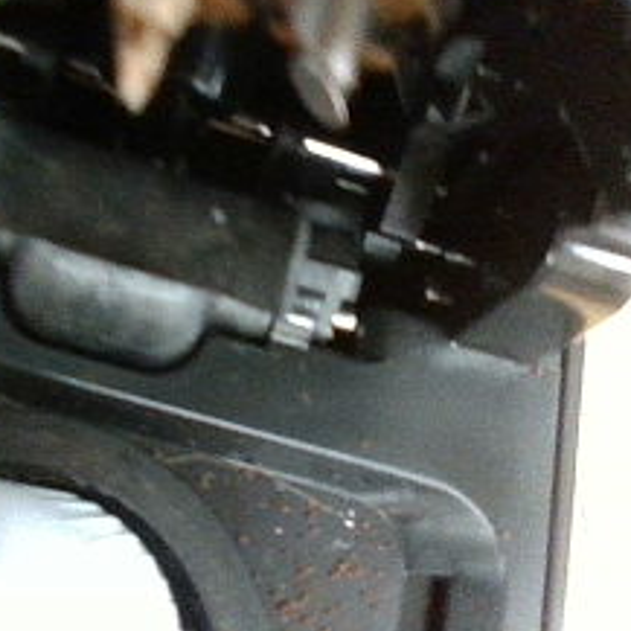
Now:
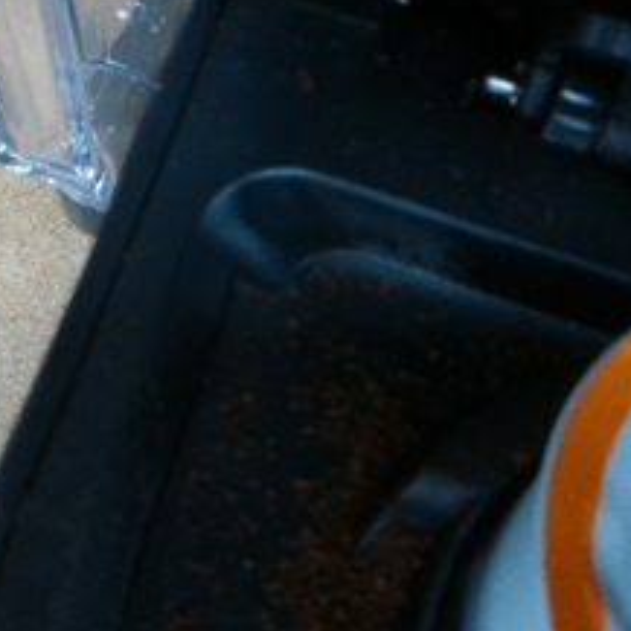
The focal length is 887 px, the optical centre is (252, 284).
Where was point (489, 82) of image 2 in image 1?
out of view
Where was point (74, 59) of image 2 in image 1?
out of view
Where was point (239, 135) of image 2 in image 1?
out of view
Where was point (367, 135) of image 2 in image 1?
out of view
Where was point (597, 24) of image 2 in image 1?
out of view
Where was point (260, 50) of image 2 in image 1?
out of view
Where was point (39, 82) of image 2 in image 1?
out of view
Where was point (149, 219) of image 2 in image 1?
out of view
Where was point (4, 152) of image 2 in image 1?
out of view
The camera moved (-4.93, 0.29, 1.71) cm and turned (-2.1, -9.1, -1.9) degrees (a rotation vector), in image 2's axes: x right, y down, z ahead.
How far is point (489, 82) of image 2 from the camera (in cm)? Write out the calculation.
Same point in image 1: out of view, so can't triangulate
Depth ≈ 8.8 cm
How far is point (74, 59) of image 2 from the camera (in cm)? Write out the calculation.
Same point in image 1: out of view, so can't triangulate
Depth ≈ 16.1 cm
